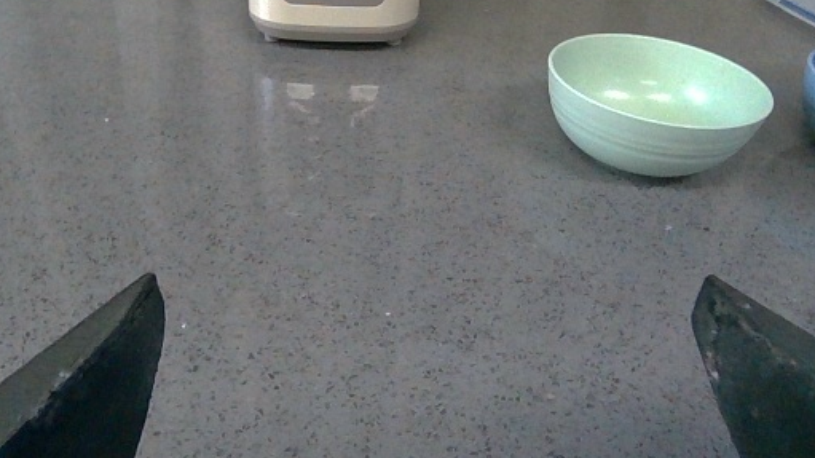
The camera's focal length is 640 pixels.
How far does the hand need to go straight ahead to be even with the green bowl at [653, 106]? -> About 13.7 in.
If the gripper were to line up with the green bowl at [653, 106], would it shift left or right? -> Right.
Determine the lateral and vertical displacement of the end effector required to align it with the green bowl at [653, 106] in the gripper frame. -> Right 8.1 in, down 5.0 in.
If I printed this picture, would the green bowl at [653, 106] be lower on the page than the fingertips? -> No.
